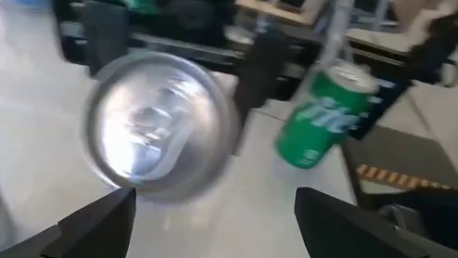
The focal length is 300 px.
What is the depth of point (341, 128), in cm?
30.9
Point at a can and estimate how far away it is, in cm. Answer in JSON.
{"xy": [326, 114], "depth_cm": 30.2}
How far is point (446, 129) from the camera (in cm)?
197.4
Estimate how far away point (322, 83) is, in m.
0.30
